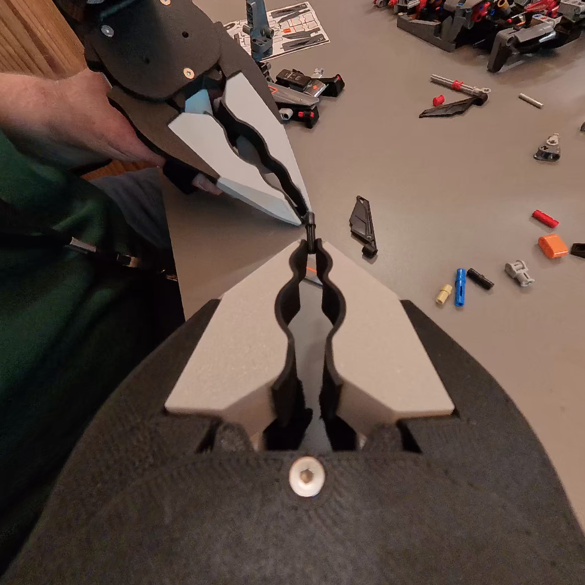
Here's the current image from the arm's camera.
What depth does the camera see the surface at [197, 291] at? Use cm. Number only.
21.8
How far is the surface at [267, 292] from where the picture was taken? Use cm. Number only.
9.8
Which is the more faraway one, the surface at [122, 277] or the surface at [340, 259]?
surface at [122, 277]
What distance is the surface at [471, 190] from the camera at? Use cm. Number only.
20.8
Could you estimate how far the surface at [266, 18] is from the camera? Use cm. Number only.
28.0
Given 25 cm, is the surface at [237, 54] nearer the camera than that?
Yes.
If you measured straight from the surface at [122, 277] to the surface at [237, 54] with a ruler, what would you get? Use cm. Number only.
17.0
